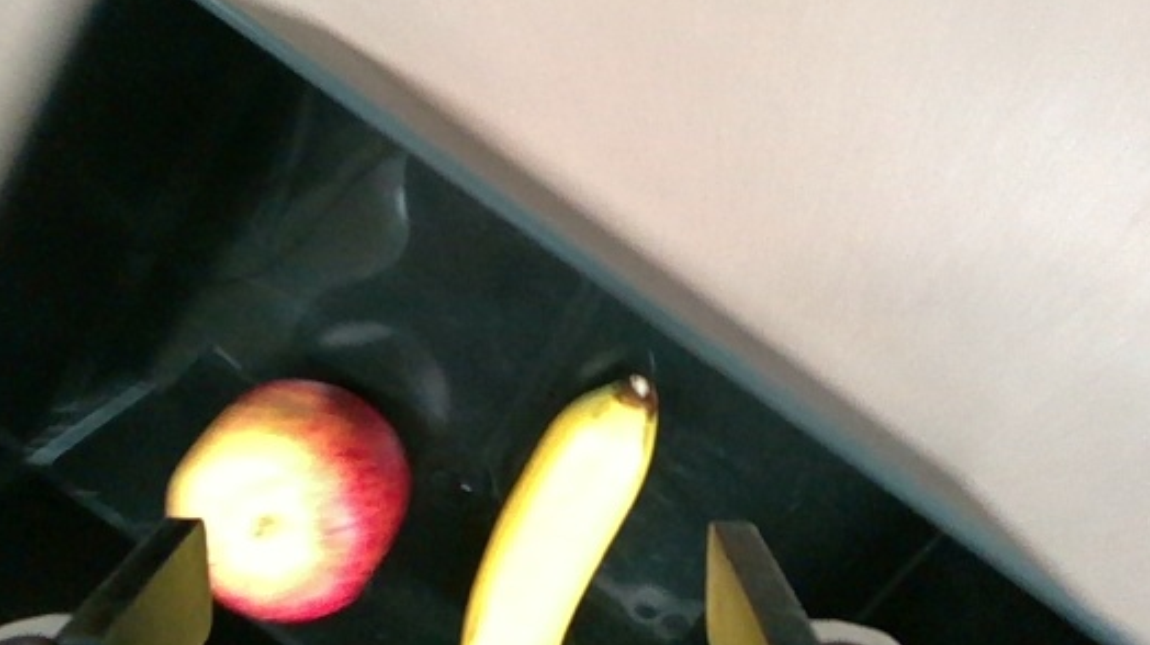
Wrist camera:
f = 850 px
How wide is the apple from the gripper's point of view?
[a] 4.5 centimetres [b] 7.1 centimetres

b

So how far is the curved yellow banana near column 549, row 591 from the box near column 242, row 216?
[a] 16.9 centimetres [b] 153.3 centimetres [c] 73.5 centimetres [d] 35.3 centimetres

a

Of the two, the apple and the box, which one is farther back?
[a] the box [b] the apple

a

